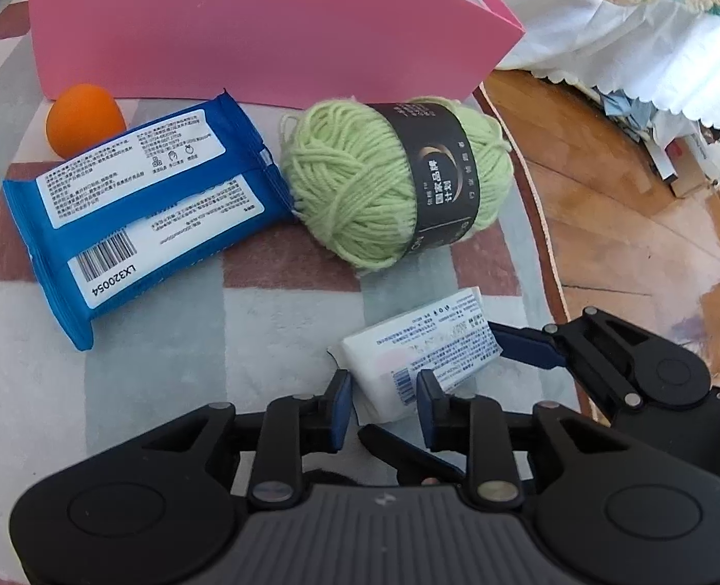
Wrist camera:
Distance of the surface at x=289, y=485 from the lens in inches?
=> It's 2.5 inches away.
Is the distance from the camera to the surface at x=342, y=326 smaller than the distance from the camera to the surface at x=648, y=477?
=> Nope.
From where the camera is, is the surface at x=206, y=428 the more distant one compared to the surface at x=163, y=136?
=> Nope.
If I'm looking through this camera, how far away is the surface at x=214, y=317 in inches?
=> It's 6.3 inches away.
how about the surface at x=530, y=65, is it farther than 37 inches from the camera
=> Nope.
So how far is the surface at x=530, y=65 from the surface at x=214, y=317 in inches?
=> roughly 18.2 inches
